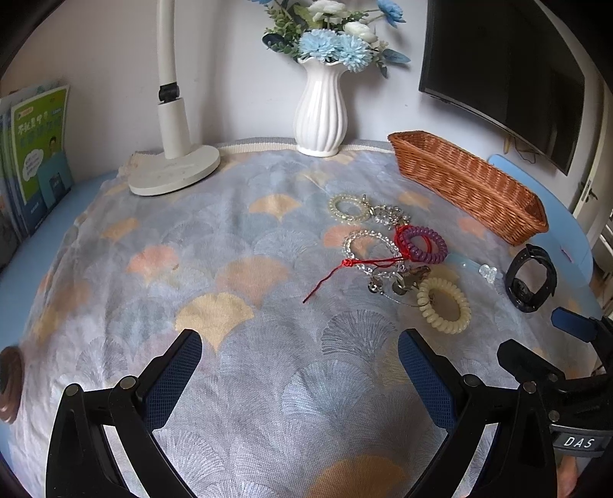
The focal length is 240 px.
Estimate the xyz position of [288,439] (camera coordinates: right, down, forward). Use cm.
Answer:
(-0.7, 9.9, 10.4)

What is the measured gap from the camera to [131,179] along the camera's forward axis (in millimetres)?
288

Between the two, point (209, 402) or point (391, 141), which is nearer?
point (209, 402)

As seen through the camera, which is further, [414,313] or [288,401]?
[414,313]

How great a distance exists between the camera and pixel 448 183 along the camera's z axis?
0.287 m

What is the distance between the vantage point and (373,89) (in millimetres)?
377

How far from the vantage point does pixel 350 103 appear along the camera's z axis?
398 mm

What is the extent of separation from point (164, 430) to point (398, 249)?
24.4cm

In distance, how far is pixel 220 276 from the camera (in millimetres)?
185

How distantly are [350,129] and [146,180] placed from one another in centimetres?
40.3

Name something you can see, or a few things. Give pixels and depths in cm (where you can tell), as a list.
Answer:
- dark monitor [506,73]
- orange wicker basket [466,184]: 25.8 cm
- cream coil band [444,305]
- purple coil band [425,244]
- black watch [531,278]
- red cord [347,262]

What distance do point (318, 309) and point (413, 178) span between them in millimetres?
294

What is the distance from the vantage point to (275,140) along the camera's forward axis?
1.327 feet

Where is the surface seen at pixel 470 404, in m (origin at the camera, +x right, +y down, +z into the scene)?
(0.052, 0.044, 0.049)

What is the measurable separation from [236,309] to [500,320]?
239 millimetres

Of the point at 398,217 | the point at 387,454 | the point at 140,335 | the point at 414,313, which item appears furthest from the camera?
the point at 398,217

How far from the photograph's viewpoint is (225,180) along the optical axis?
11.93 inches

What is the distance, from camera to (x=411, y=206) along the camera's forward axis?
0.286 metres
